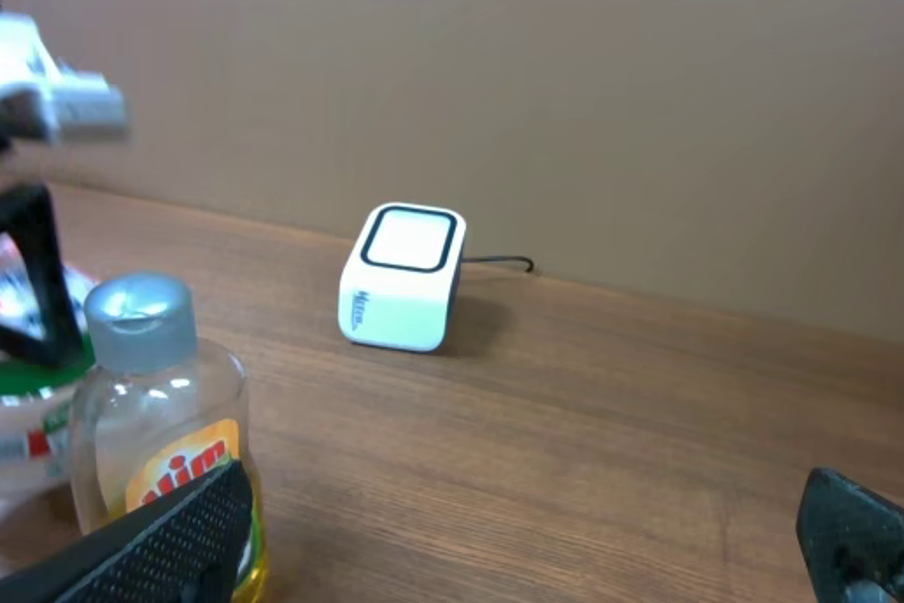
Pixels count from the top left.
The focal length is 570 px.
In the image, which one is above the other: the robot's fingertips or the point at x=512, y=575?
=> The robot's fingertips
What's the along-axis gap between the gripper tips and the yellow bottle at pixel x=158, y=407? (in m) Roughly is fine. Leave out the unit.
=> 0.09
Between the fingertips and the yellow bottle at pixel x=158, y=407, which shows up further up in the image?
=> The yellow bottle at pixel x=158, y=407
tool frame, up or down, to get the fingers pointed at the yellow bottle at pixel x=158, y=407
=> down
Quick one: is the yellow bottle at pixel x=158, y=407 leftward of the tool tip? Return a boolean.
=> True
